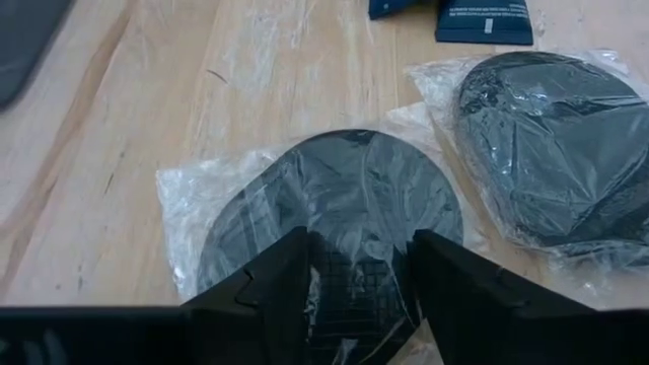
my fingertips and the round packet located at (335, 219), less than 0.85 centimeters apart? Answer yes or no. no
